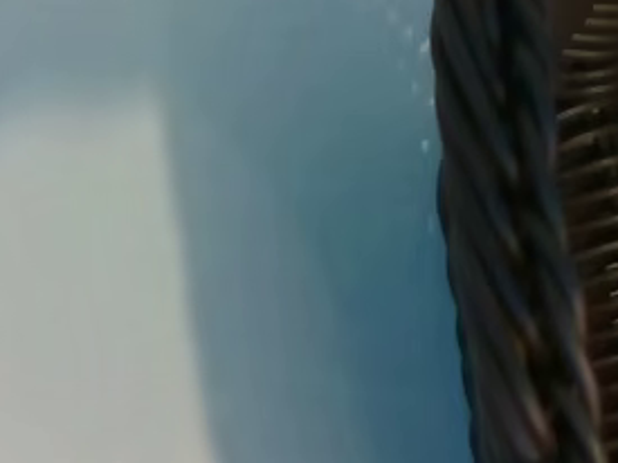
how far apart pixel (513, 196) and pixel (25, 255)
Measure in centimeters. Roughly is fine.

10

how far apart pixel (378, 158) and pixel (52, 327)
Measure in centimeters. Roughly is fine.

7

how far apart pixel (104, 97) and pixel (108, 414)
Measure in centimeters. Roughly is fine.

6

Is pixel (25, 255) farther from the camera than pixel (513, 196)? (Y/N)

Y

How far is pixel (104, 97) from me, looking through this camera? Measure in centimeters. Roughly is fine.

21

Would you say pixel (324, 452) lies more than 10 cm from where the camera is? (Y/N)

Y

